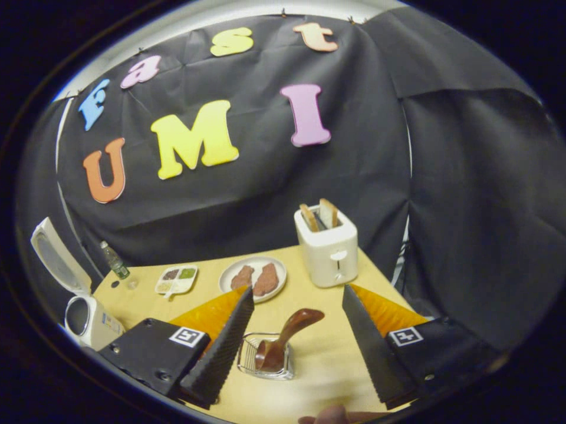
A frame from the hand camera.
For the toaster located at (328, 250) versus point (204, 262), the deeper object is point (204, 262).
Checking the seasoning tray located at (176, 280) against point (382, 169), the one with less depth is the seasoning tray located at (176, 280).
Point (198, 248) appears at a camera distance of 76.9 cm.
Point (270, 241) and point (295, 145) differ in depth, and the closer of them is point (295, 145).
Point (433, 256) sits 65.7 cm from the camera.
Point (437, 130) has a depth from the camera of 50.4 cm.
The actual distance between the toaster located at (328, 250) and the seasoning tray located at (176, 280) is close to 52.1 cm.
